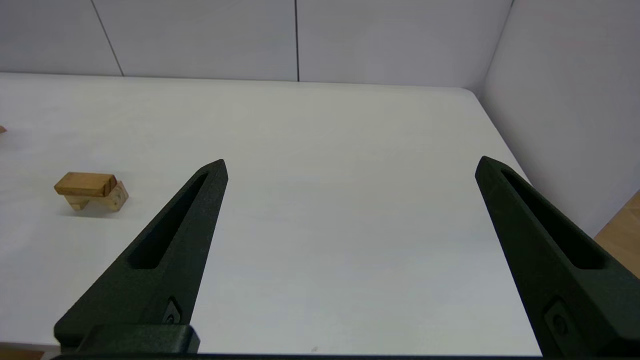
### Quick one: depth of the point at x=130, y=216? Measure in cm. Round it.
40

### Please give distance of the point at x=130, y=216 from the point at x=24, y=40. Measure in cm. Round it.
56

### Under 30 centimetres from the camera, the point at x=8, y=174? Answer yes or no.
No

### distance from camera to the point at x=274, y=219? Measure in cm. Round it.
39

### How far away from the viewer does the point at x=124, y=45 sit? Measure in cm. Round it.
65

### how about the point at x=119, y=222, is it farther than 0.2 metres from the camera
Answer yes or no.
Yes

